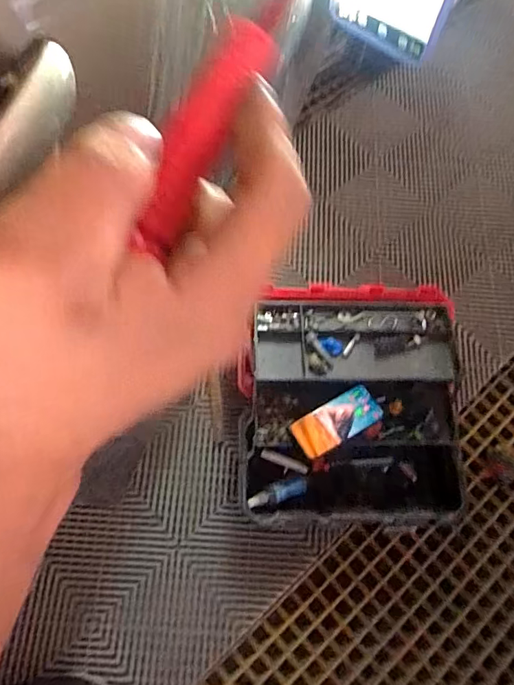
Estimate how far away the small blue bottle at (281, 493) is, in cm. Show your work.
Edge pixels: (247, 506), (307, 480)
Actual size ≈ 12.3 cm
Size in pixels = √((307 - 247)² + (506 - 480)²) = 65 px
Focal length ≈ 450 px
Depth = focal length × actual size / size in pixels = 450 × 12.3 / 65 = 85.2 cm
